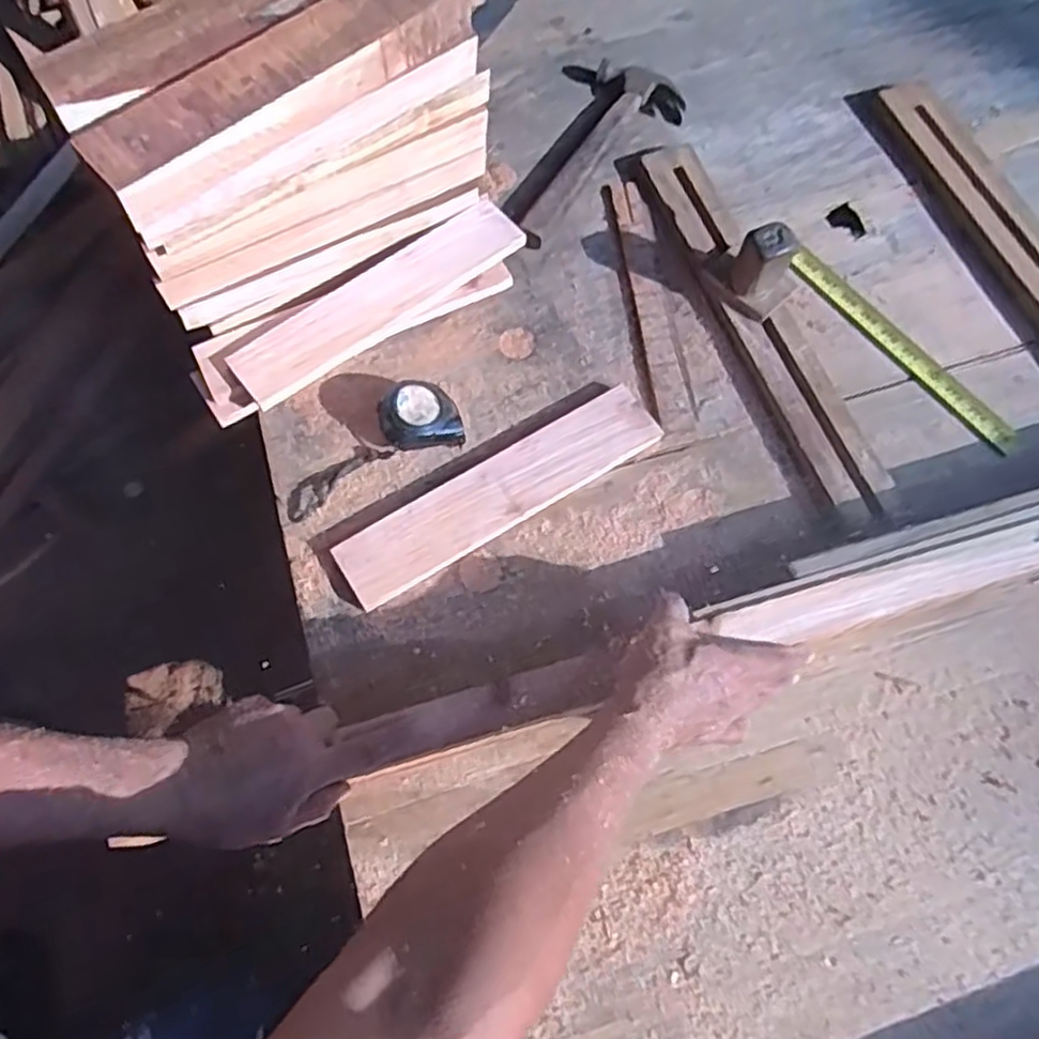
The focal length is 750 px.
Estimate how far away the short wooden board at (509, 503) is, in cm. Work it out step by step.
Endpoints: (341, 586), (648, 411)
Physical span ≈ 30.0 cm
Apparent span = sqrt((648 - 341)^2 + (586 - 411)^2) = 353 px
Depth = focal length * physical span / apparent span = 750 * 30.0 / 353 = 63.7 cm
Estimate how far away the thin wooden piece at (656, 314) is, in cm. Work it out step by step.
Endpoints: (618, 179), (680, 445)
Physical span ≈ 26.0 cm
Apparent span = sqrt((680 - 618)^2 + (445 - 179)^2) = 273 px
Depth = focal length * physical span / apparent span = 750 * 26.0 / 273 = 71.4 cm
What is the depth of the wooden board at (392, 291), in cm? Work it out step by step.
Endpoints: (239, 387), (513, 222)
Physical span ≈ 29.4 cm
Apparent span = sqrt((513 - 239)^2 + (387 - 222)^2) = 320 px
Depth = focal length * physical span / apparent span = 750 * 29.4 / 320 = 68.9 cm
